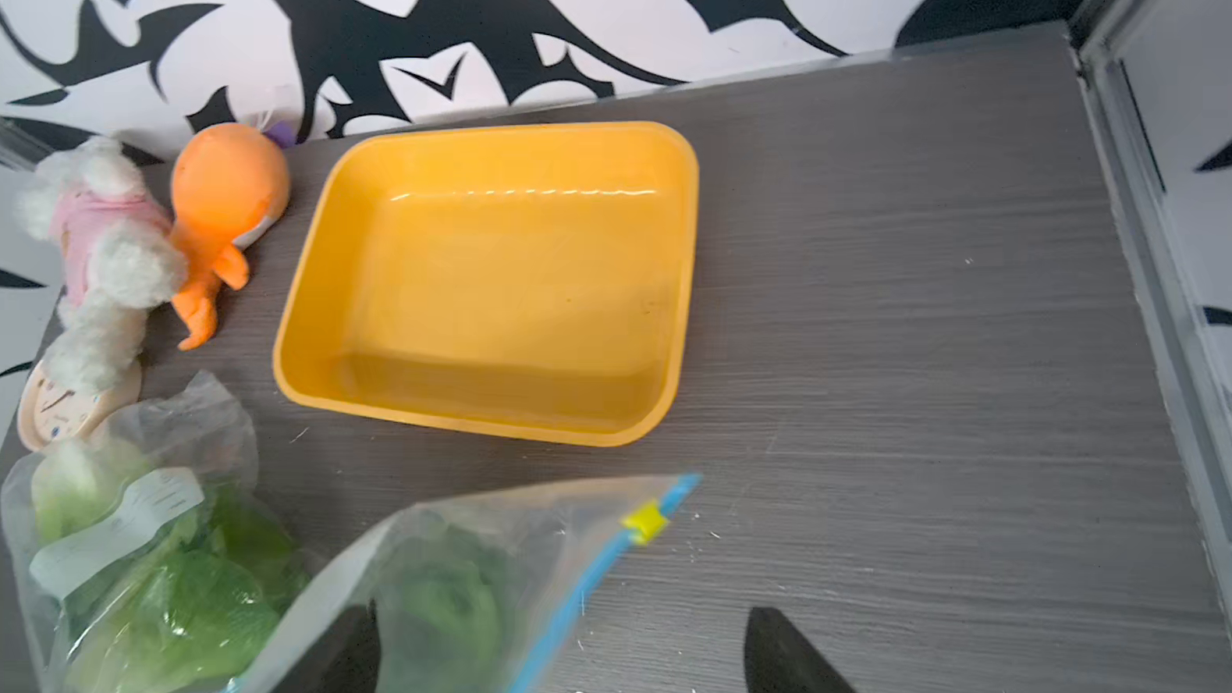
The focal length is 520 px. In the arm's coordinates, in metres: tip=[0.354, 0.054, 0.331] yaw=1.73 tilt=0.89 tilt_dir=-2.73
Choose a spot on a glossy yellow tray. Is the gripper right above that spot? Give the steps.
Glossy yellow tray: pixel (486, 307)
Spot straight below the gripper: (706, 585)
Error right in the picture ~ -0.177 m
Error up in the picture ~ 0.216 m
Picture right, in the arm's axes = (cos(yaw), sin(yaw)) = (cos(1.73), sin(1.73)) = (-0.159, 0.987)
Picture up, in the arm's axes = (-sin(yaw), cos(yaw)) = (-0.987, -0.159)
Move = error right * picture right + error up * picture up = -0.177 * (-0.159, 0.987) + 0.216 * (-0.987, -0.159) = (-0.185, -0.209) m
Goal = tip + move = (0.354, 0.054) + (-0.185, -0.209) = (0.169, -0.155) m
Distance to move = sqrt((-0.185)**2 + (-0.209)**2) = 0.279 m
Lined up (within 0.02 m)? 0.279 >= 0.02, so no
